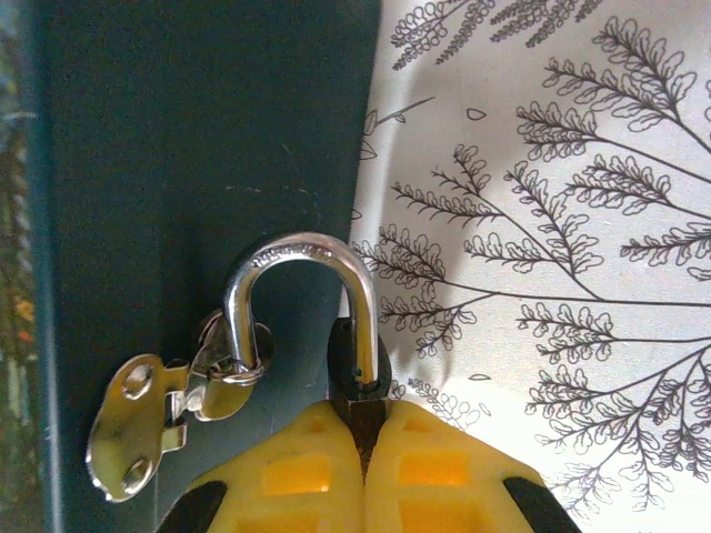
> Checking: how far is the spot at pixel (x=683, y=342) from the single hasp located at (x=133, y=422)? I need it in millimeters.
They're about 103 mm apart.
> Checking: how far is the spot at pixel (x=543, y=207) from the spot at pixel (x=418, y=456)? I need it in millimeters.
They're about 56 mm apart.
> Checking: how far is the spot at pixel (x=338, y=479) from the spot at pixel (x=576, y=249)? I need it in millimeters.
They're about 64 mm apart.
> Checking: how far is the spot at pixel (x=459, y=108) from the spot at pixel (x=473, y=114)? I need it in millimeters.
They're about 4 mm apart.
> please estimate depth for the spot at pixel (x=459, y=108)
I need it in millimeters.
I'd say 95 mm.
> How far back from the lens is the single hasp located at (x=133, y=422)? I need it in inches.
It's roughly 3 in from the lens.
